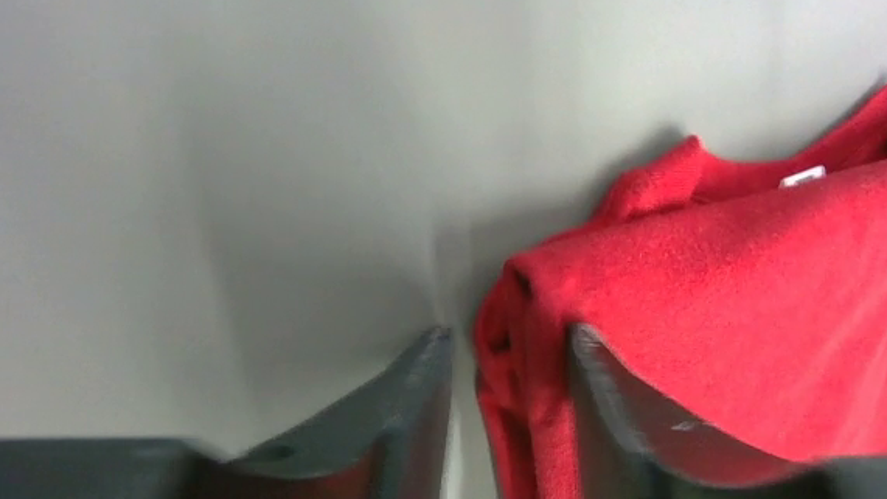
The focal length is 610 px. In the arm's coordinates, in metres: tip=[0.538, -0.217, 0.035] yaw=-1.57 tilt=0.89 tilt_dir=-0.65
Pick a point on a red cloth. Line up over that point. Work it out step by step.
Red cloth: at (771, 305)
Where the gripper would land: (508, 338)
Gap right in the image ≈ 0.081 m
Gap up in the image ≈ -0.001 m
Image right, in the arm's axes = (cos(yaw), sin(yaw)) = (cos(-1.57), sin(-1.57)) = (0.001, -1.000)
Image up, in the arm's axes = (-sin(yaw), cos(yaw)) = (1.000, 0.001)
Move = gap right × image right + gap up × image up = 0.081 × (0.001, -1.000) + (-0.001) × (1.000, 0.001) = (-0.001, -0.081) m
Goal = tip + move = (0.538, -0.217) + (-0.001, -0.081) = (0.537, -0.298) m
Distance to move = √((-0.001)² + (-0.081)²) = 0.081 m
Lined up before the move (within 0.02 m)? 0.081 ≥ 0.02, so no
